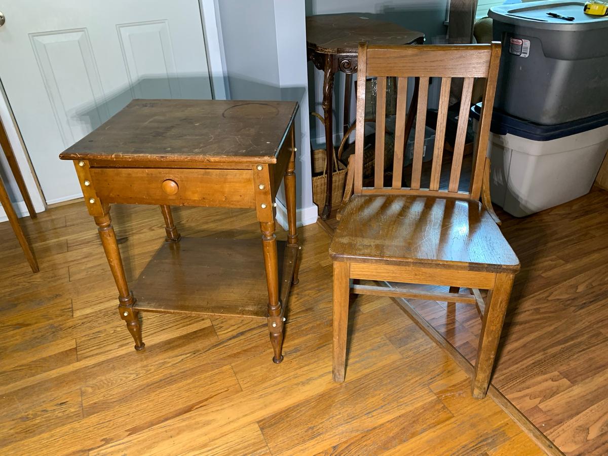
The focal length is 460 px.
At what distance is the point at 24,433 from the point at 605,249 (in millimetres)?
2237

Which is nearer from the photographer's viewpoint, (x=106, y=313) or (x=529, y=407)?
(x=529, y=407)

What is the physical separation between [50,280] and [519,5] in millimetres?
2355

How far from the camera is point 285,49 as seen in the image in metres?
1.78

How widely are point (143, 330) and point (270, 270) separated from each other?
0.63m

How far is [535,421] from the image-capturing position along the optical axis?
1.28 meters

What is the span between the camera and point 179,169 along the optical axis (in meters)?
1.16

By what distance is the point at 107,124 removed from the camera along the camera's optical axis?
1345mm

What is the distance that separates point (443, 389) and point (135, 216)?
66.0 inches

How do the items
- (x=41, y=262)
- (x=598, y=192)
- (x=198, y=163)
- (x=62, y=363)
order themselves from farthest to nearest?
(x=598, y=192) → (x=41, y=262) → (x=62, y=363) → (x=198, y=163)

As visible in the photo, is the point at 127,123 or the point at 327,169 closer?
the point at 127,123

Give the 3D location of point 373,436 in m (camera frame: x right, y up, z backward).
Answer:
(0.19, -0.57, -1.25)

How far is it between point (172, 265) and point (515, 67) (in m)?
1.68

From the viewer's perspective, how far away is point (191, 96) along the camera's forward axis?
2479 mm

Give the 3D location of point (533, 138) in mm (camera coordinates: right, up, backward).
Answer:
(996, 391, -1993)

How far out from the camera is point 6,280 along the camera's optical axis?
6.18ft

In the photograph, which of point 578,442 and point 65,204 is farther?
point 65,204

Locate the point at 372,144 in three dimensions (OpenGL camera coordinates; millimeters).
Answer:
(359, 435, -2396)

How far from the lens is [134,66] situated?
90.0 inches

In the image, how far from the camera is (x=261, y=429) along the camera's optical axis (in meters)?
1.28

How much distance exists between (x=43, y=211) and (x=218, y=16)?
4.39ft

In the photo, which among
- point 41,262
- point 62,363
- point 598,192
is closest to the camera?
point 62,363

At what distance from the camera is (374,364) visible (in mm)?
1471
